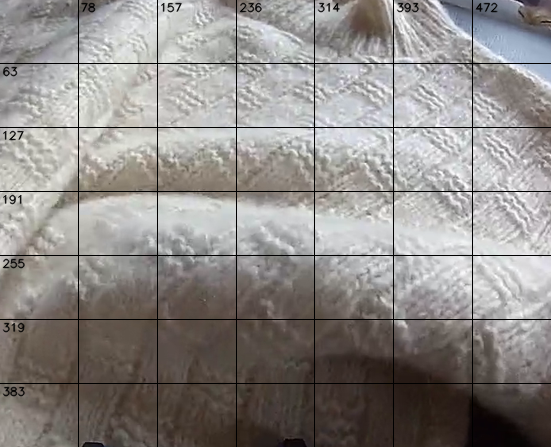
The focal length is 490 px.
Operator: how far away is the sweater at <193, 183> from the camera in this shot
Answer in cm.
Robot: Seen from the camera, the sweater at <193, 183> lies at a depth of 14.2 cm.
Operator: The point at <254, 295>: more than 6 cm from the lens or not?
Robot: yep
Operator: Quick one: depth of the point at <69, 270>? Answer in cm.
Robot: The range from the camera to the point at <69, 270> is 11.5 cm.
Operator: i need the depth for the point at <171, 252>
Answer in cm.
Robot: The point at <171, 252> appears at a camera distance of 10.7 cm.
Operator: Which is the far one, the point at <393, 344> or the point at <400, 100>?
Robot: Measured from the camera, the farther of the point at <393, 344> and the point at <400, 100> is the point at <400, 100>.
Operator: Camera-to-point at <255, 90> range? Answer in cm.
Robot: From the lens, the point at <255, 90> is about 17.8 cm away.
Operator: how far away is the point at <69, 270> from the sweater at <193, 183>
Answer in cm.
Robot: In the real scene, the sweater at <193, 183> and the point at <69, 270> are separated by 4.5 cm, point to point.
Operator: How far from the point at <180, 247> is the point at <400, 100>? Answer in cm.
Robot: The straight-line distance between the point at <400, 100> and the point at <180, 247> is 11.2 cm.
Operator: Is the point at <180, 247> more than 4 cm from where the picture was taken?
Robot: yep
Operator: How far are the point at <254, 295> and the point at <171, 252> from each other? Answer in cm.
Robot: The point at <254, 295> and the point at <171, 252> are 2.2 cm apart.
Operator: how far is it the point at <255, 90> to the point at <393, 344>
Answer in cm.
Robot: Measured in 3D, the distance from the point at <255, 90> to the point at <393, 344> is 11.8 cm.
